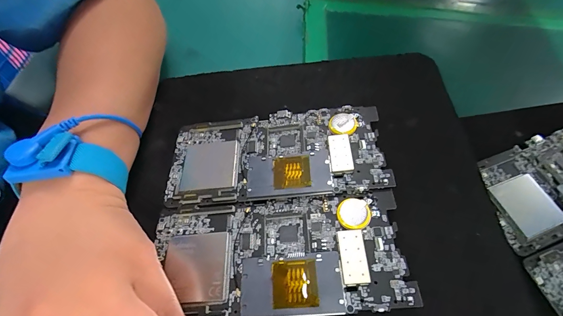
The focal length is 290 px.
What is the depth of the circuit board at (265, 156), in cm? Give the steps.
Endpoints: (165, 190), (392, 171)
Real span ≈ 16.5 cm
Span in pixels = √((392 - 165)² + (190 - 171)²) = 228 px
Depth = focal length × real span / span in pixels = 290 × 16.5 / 228 = 21.0 cm
